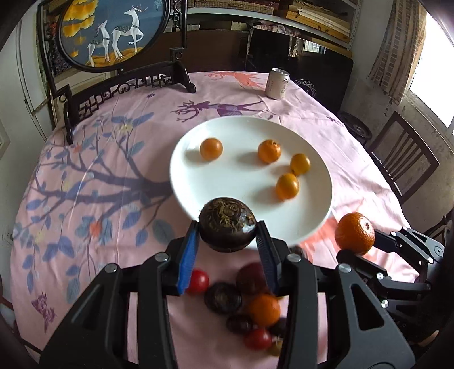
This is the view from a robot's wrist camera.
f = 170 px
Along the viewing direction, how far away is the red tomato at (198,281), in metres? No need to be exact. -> 0.16 metres
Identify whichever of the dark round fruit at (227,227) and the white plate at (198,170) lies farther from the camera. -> the white plate
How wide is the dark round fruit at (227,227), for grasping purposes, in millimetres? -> 38 millimetres
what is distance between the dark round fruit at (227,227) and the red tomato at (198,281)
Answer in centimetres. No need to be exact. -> 10 centimetres
